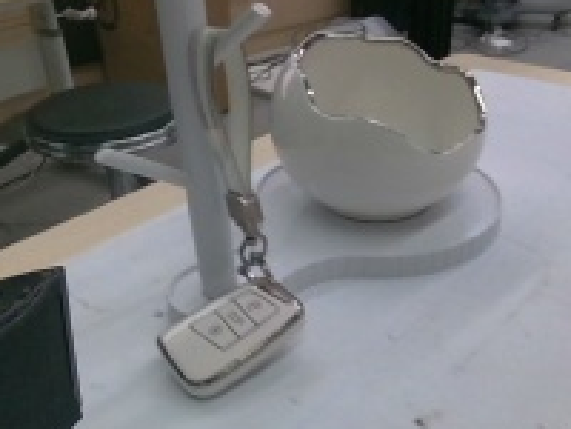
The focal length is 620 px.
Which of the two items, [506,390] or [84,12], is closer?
[506,390]

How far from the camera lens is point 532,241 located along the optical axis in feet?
1.284

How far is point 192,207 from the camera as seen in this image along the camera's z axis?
1.015 feet

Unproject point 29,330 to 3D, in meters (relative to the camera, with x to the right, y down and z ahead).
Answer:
(-0.031, 0.014, 0.076)

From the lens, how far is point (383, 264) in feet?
1.187

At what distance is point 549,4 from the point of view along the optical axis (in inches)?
162.82

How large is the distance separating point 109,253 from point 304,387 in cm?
17.8

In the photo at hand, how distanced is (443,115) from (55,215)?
161.2 cm

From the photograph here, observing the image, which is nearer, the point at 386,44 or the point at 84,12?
the point at 386,44

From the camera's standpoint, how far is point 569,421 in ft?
0.860

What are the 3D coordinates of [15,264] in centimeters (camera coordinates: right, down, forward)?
(-18.7, 3.5, 43.6)

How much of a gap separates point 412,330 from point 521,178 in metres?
0.205

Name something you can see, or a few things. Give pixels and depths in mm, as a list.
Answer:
- white key stand (184, 90): 277 mm
- silver car key fob (229, 338): 301 mm
- white table sheet (563, 390): 279 mm

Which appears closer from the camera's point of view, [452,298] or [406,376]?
[406,376]

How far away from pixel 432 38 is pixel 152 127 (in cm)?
127.0

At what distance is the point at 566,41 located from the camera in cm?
349.3

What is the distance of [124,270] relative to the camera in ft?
1.272

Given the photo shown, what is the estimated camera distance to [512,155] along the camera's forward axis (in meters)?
0.508
